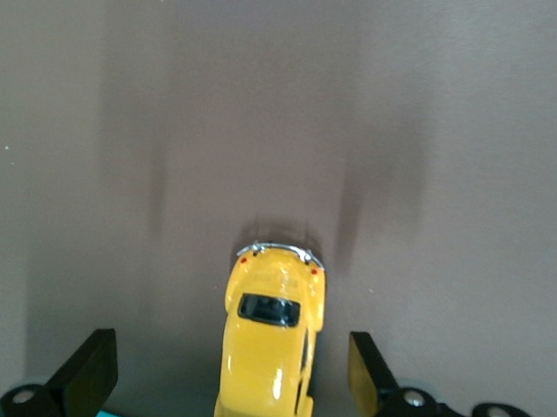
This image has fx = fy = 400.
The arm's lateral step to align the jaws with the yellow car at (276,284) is 1.7 cm right.
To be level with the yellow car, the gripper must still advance 1.2 cm.
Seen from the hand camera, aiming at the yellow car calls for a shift up.
